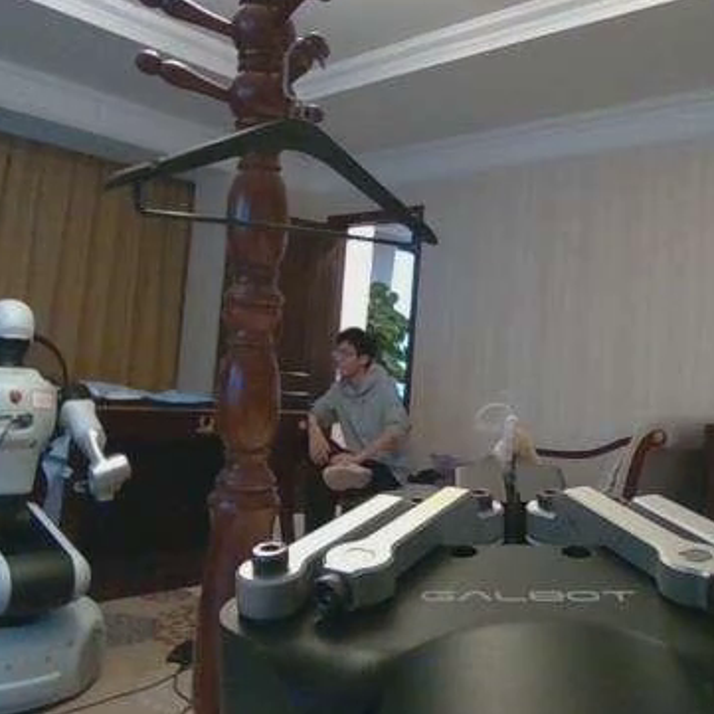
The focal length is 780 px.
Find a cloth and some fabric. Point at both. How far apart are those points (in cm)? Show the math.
Cloth: at (364, 408), depth ≈ 405.5 cm
Fabric: at (34, 234), depth ≈ 484.8 cm
Gap across the image ≈ 239.7 cm
Depth gap = 484.8 - 405.5 = 79.3 cm
Total distance = √(gap across the image² + depth gap²) = √(239.7² + 79.3²) = 252.5 cm
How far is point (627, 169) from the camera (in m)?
4.139
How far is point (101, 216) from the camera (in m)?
5.175
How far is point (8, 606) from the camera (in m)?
2.040
